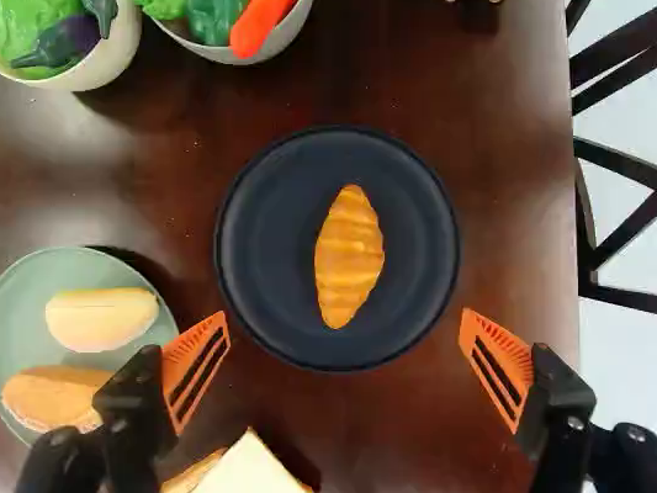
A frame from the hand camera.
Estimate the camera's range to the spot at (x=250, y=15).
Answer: around 9.2 in
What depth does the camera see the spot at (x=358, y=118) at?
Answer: around 12.4 in
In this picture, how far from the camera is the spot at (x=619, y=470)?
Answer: around 3.3 in
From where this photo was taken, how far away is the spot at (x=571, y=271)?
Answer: around 11.6 in
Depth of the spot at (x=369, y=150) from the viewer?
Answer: around 12.0 in
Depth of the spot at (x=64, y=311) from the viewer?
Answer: around 11.5 in
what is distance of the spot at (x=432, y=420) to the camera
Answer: around 12.3 in
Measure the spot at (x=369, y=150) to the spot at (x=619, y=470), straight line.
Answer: around 11.2 in
